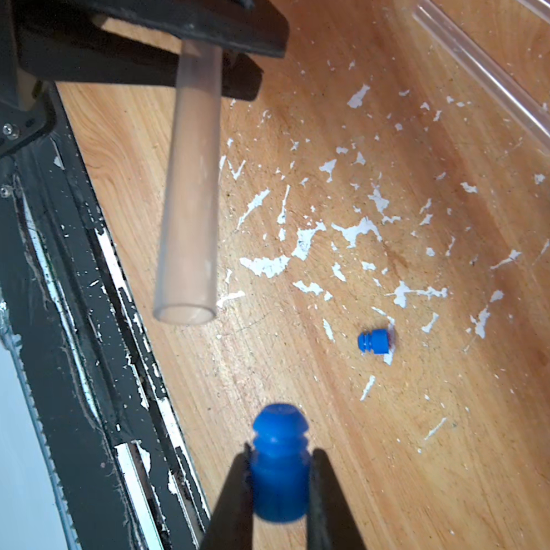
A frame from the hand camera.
The camera is separated from the blue stopper located at (x=280, y=462) by 9 centimetres.
